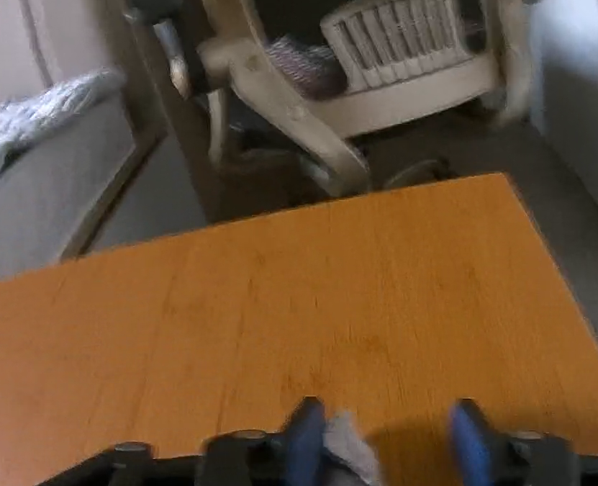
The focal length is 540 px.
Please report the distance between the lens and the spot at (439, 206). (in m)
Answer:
0.264 m.
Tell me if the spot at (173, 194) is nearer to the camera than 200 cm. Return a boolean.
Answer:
True
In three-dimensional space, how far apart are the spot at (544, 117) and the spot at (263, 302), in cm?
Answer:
126.3 cm.
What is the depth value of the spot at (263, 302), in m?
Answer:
0.236 m.
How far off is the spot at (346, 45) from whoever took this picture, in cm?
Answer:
63.5 cm.
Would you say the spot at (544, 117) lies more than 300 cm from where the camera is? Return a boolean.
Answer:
False
